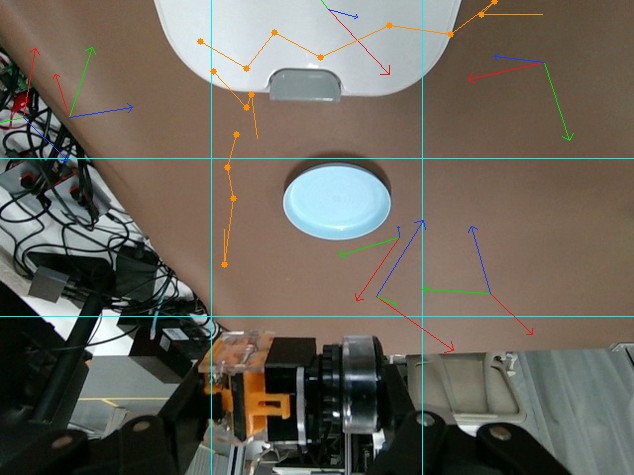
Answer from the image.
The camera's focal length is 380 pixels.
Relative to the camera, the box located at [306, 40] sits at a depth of 31.9 centimetres.
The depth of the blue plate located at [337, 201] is 68.3 centimetres.
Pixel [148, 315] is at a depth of 101.1 centimetres.
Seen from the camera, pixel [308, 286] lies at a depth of 91.9 centimetres.
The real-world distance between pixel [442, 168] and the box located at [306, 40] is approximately 36.7 centimetres.
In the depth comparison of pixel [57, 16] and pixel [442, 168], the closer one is pixel [57, 16].
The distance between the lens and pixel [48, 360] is 84.1 centimetres.
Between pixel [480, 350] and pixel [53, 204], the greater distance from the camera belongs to pixel [480, 350].
